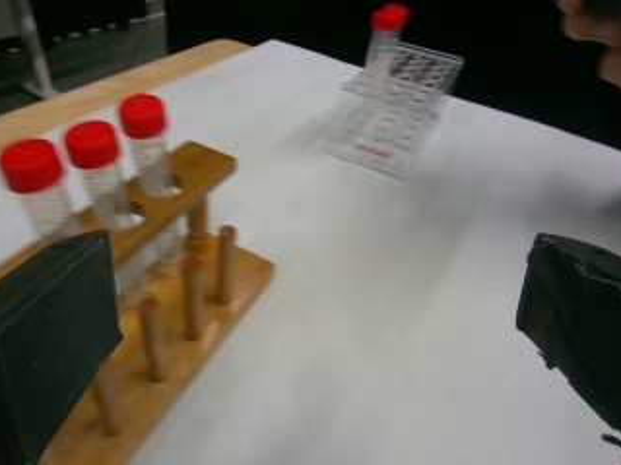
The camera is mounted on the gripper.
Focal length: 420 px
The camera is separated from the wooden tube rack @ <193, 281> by 196mm.
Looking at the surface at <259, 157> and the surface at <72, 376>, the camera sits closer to the surface at <72, 376>.
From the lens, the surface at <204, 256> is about 277mm away.
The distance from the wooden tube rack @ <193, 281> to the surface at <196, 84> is 381mm.
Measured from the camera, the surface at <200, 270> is 195mm away.
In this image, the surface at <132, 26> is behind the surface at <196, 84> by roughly 1869mm.
